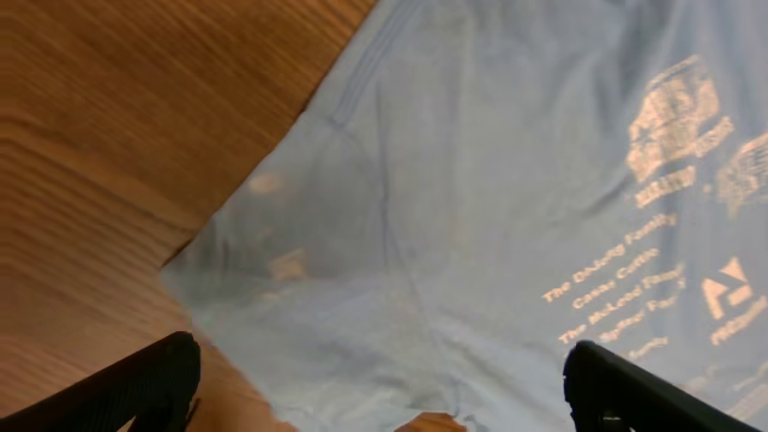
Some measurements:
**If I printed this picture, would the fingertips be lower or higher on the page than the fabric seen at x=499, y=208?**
Lower.

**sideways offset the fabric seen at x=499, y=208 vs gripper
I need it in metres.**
0.075 metres right.

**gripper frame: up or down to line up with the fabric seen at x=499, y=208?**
Down.

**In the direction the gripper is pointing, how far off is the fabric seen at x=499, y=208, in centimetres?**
Roughly 15.9 centimetres.

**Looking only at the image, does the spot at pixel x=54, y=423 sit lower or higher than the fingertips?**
Lower.

